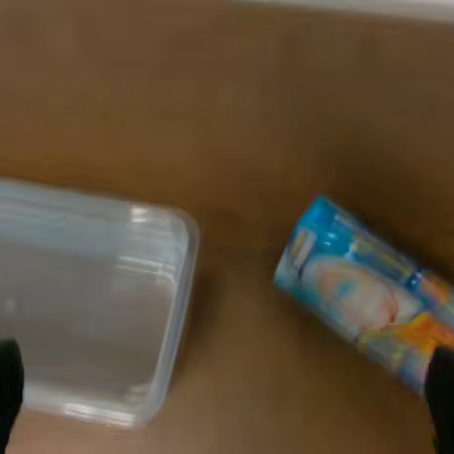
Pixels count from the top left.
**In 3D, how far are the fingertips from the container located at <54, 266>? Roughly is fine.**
303 millimetres

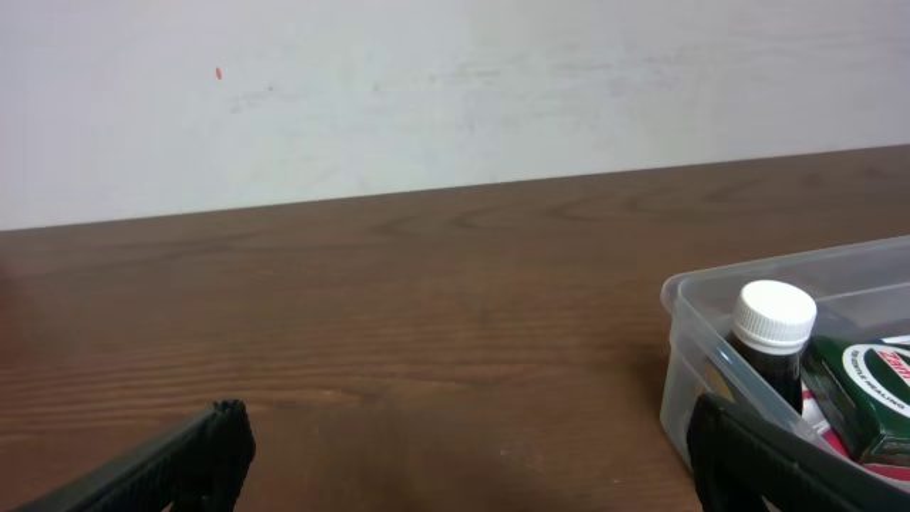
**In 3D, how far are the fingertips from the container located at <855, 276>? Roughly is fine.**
299 millimetres

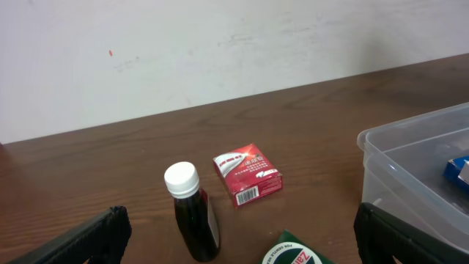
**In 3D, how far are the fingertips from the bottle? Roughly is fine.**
150 millimetres

